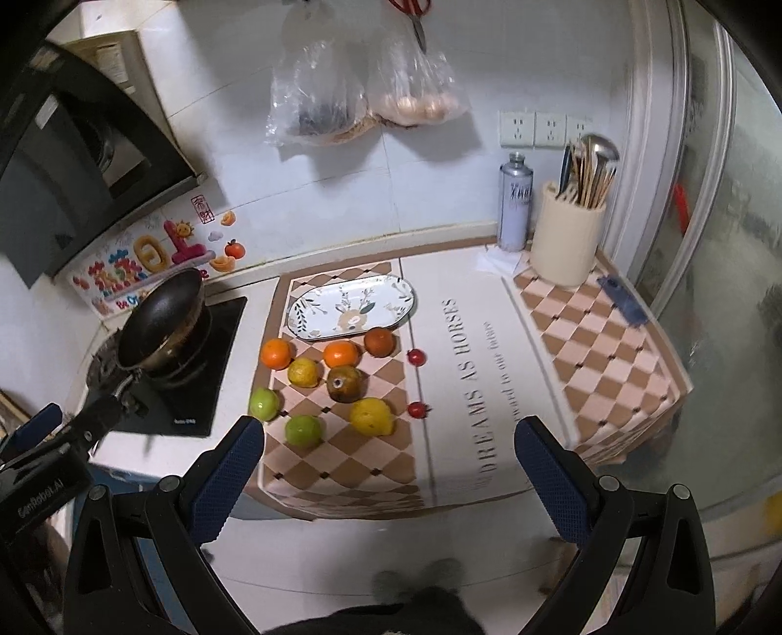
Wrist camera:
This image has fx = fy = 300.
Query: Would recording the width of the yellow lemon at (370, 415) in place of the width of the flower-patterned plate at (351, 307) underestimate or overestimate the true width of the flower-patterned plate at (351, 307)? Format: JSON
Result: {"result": "underestimate"}
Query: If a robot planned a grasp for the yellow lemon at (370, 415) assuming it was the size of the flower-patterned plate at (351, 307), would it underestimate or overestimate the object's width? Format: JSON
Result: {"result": "overestimate"}
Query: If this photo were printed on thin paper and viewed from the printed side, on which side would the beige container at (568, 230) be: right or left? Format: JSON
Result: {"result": "right"}
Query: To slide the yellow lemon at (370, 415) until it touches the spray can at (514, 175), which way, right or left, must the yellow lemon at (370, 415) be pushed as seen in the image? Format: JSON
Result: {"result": "right"}
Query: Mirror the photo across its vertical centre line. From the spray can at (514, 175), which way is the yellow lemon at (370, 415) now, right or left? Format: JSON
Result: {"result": "right"}
